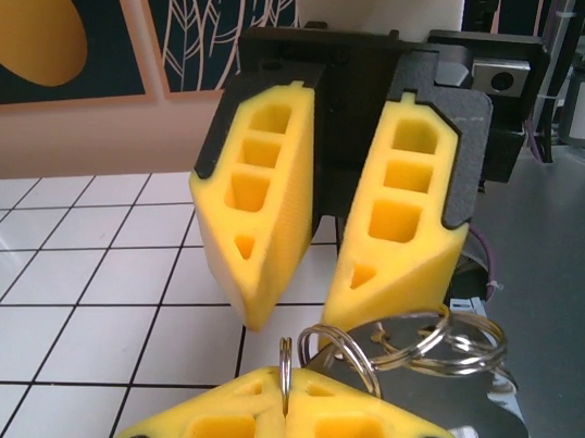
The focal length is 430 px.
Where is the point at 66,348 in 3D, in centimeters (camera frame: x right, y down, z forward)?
(-23.3, 13.3, 42.7)

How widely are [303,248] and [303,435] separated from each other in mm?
82

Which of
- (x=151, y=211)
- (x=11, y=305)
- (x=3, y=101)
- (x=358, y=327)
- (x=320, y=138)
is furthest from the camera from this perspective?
(x=3, y=101)

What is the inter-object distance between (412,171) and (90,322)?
0.45 m

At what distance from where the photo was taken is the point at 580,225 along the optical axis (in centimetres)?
53.1

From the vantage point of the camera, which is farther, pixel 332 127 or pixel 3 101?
pixel 3 101

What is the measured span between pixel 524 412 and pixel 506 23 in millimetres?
525

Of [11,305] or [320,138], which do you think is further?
[11,305]

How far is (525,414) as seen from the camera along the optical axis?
347 millimetres

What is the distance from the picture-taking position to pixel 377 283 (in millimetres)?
91

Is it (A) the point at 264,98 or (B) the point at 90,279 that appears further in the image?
(B) the point at 90,279

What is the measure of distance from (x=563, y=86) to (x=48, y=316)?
2.486 feet

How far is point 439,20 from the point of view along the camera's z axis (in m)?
0.13

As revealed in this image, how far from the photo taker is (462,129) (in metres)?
0.11

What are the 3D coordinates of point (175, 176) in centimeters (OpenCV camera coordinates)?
(-19.1, -6.9, 69.6)

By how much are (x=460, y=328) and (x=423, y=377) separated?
0.01m

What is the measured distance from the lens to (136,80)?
0.69m

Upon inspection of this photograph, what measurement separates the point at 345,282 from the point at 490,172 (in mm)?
81

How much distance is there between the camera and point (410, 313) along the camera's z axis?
0.324ft

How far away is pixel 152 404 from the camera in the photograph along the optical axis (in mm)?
372

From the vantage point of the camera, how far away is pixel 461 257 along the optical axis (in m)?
0.50

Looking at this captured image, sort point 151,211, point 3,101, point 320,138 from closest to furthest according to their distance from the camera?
point 320,138 → point 151,211 → point 3,101

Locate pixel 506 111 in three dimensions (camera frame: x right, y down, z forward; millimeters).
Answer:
(67, -34, 137)
